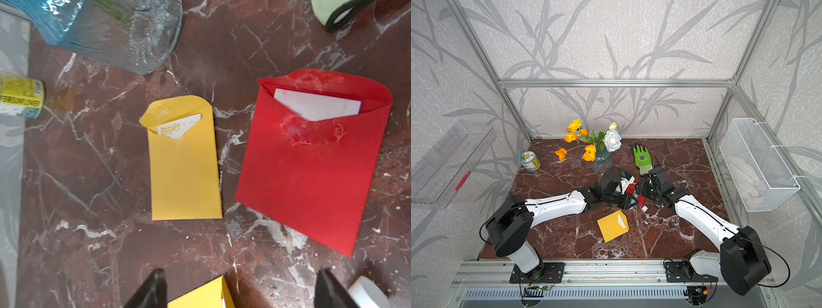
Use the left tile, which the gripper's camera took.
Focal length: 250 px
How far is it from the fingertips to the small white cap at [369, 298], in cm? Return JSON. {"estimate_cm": 11.5}
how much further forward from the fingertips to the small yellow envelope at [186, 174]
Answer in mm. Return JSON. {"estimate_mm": 175}
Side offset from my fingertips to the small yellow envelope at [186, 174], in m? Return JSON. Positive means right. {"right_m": -0.062}
